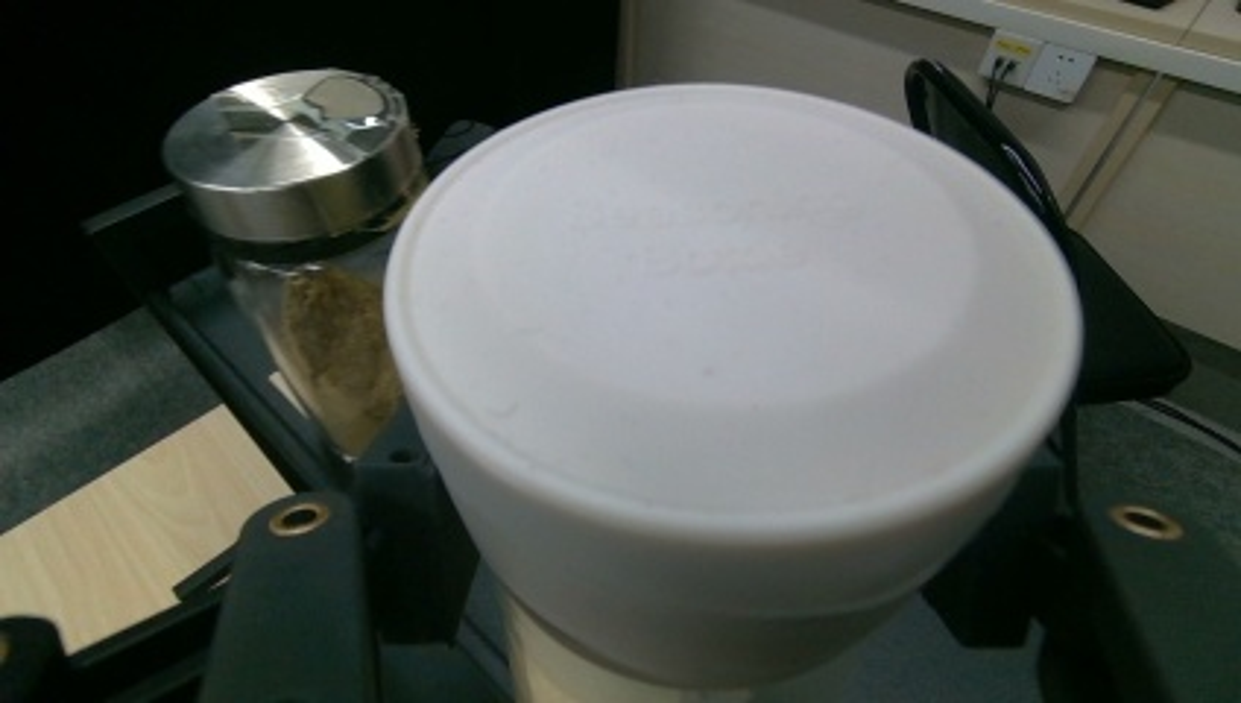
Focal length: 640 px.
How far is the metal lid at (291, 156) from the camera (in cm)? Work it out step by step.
Actual span ≈ 6.4 cm
Edge pixels: (177, 180), (415, 132)
Span in pixels = √((415 − 177)² + (180 − 132)²) = 243 px
Distance from the camera = focal length × actual span ÷ span in pixels = 640 × 6.4 ÷ 243 = 16.9 cm
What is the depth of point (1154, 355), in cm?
133.0
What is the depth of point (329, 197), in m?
0.172
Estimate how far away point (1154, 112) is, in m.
1.455
